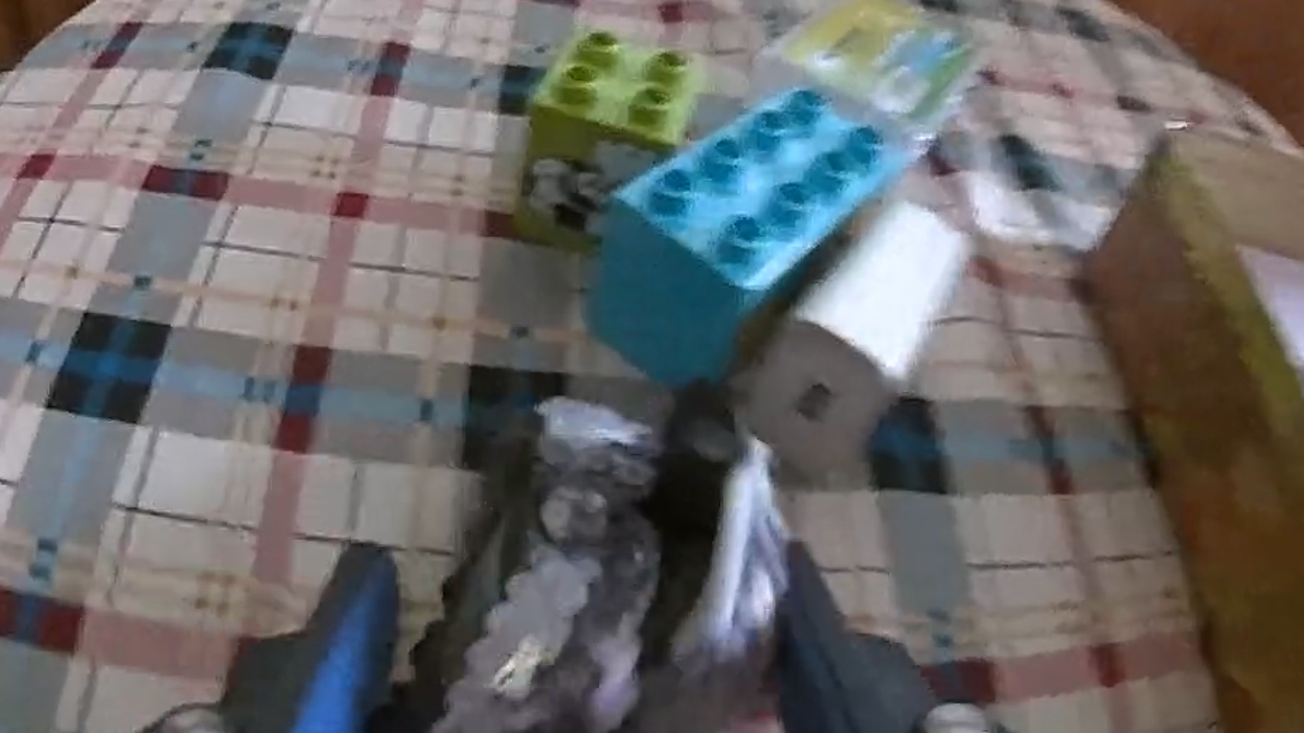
Tell me whether the long blue toy brick at (721,229) needs to go down or up in the image to reach the lime-green toy block at (611,107).
up
The long blue toy brick at (721,229) narrower than 20 millimetres? (yes/no)
no
